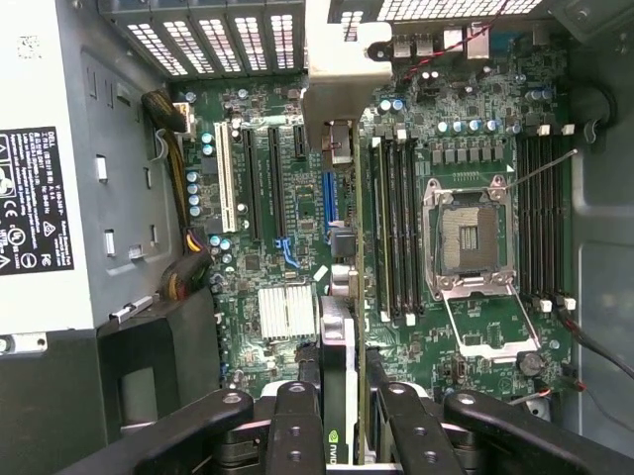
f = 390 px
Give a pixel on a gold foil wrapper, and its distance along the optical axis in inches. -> no gold foil wrapper in view
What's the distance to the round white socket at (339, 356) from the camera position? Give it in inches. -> not in this picture
I'd like the distance from the camera to the point at (483, 276). Give it in inches. -> roughly 13.0 inches
If you measured straight from the point at (418, 358) to the point at (110, 255) with a ruler, what would you get? Give it in inches. -> roughly 10.1 inches
Where along the depth axis is the gpu at (337, 380), counting from the camera? Give it in inches. -> roughly 5.0 inches
The empty CPU socket at (472, 234) — depth? Give it in inches. -> roughly 12.9 inches
